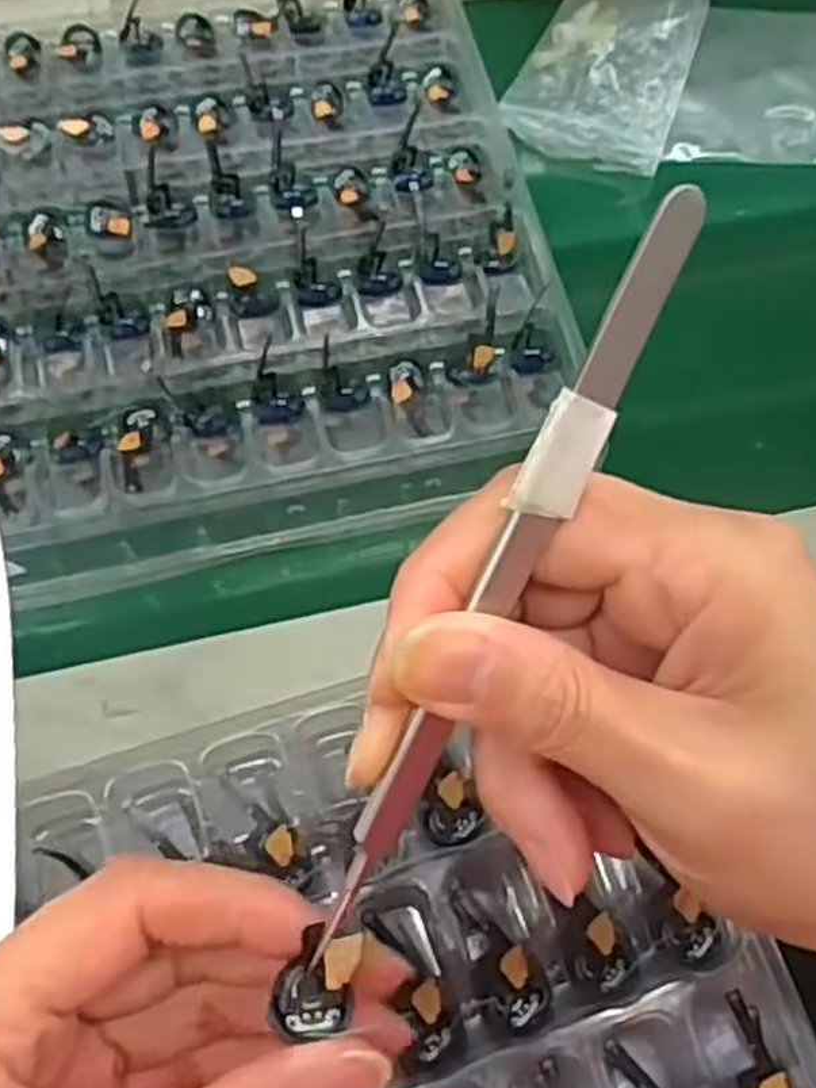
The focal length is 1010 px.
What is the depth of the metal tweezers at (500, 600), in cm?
17.6
